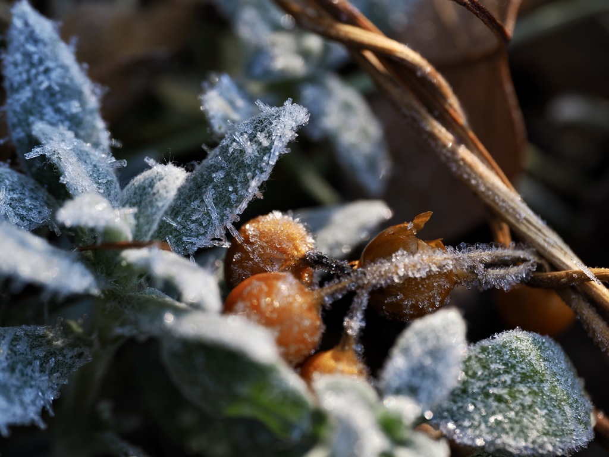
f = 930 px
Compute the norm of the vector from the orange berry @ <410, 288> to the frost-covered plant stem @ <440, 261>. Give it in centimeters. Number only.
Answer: 0.3
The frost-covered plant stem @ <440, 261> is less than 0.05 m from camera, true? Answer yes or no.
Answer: no
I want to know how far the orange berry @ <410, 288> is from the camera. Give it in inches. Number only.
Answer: 2.9
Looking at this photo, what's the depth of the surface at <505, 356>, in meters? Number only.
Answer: 0.074
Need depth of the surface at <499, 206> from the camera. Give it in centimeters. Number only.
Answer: 8.4
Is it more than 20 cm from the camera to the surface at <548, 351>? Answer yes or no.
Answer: no
